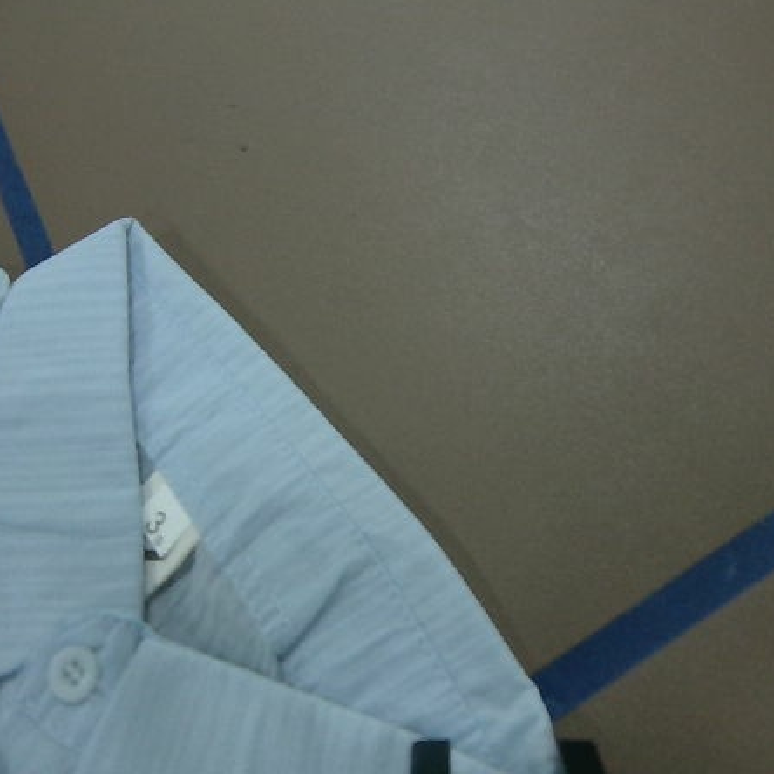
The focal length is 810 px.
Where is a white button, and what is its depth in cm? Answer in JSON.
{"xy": [72, 673], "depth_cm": 18.5}
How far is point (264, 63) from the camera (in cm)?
28.0
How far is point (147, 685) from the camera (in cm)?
17.9
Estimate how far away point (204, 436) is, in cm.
21.1
